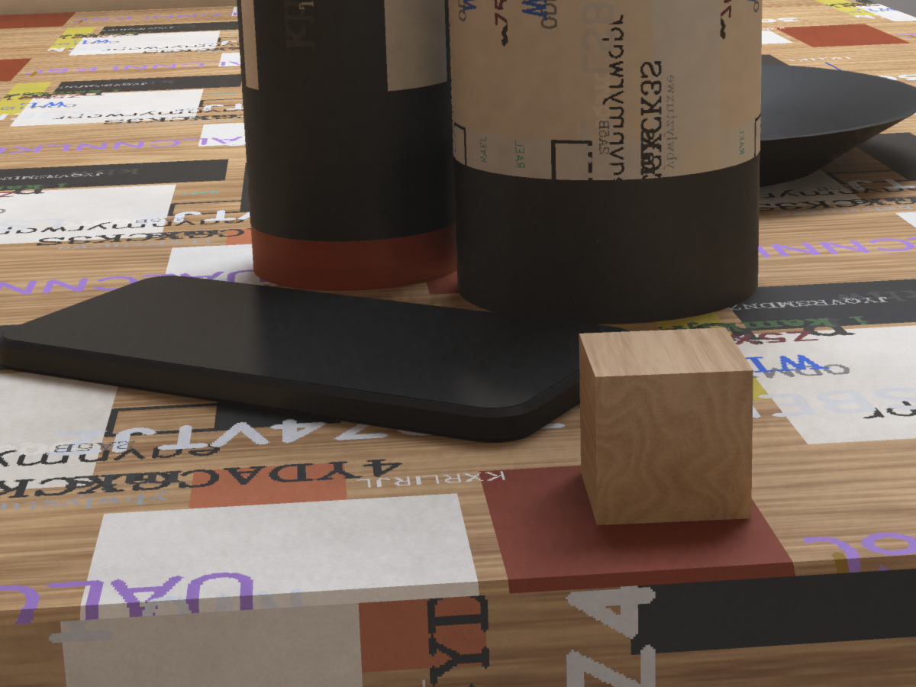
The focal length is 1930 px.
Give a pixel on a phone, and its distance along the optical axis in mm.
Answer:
(315, 355), 478 mm

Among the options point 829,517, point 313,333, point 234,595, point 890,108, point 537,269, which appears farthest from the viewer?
point 890,108

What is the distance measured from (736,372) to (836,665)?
5.9 centimetres

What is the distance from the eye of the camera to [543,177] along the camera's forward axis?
0.520 m

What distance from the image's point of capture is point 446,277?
0.582 meters

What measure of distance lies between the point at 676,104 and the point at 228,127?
377 mm

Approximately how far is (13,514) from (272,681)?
7.6cm

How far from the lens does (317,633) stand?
0.358 meters

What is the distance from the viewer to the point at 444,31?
0.567m

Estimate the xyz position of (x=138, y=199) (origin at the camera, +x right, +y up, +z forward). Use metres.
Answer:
(-0.117, 0.053, 0.707)

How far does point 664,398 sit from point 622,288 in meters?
0.148

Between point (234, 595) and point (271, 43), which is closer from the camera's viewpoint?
point (234, 595)

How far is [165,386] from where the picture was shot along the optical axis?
47.6 centimetres

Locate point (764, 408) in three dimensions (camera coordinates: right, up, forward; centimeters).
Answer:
(7.2, -1.5, 45.3)

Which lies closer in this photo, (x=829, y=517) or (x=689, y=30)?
(x=829, y=517)

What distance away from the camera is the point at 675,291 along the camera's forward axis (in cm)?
52.7

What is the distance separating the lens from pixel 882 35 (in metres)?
1.080

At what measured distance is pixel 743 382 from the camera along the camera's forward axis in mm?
378
